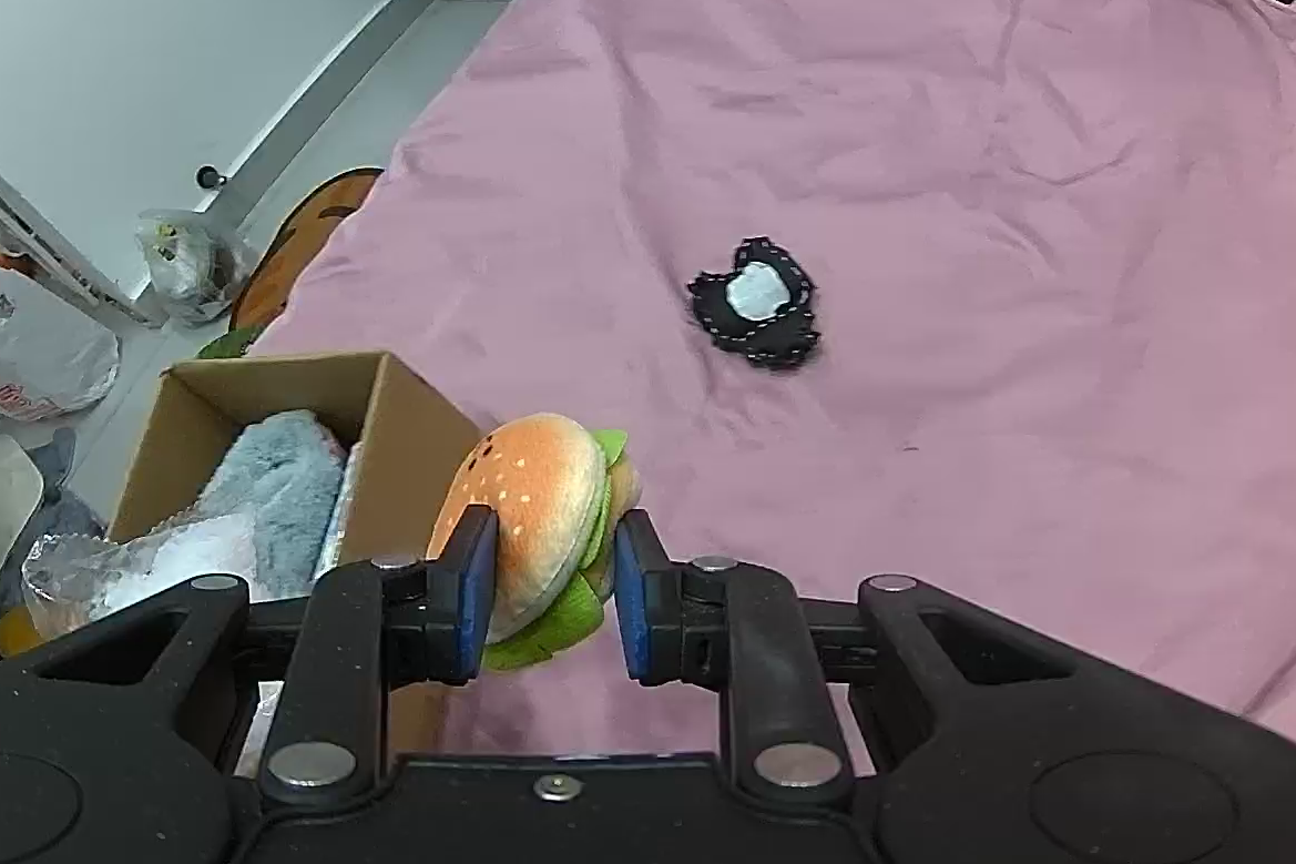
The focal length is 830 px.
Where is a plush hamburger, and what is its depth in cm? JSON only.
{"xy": [561, 484], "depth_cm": 13.8}
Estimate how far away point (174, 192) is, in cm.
137.8
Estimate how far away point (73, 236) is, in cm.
124.5
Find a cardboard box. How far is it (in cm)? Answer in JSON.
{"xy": [407, 424], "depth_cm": 34.6}
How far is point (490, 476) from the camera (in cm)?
14.9
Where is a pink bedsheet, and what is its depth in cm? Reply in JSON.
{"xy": [1102, 223], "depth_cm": 33.9}
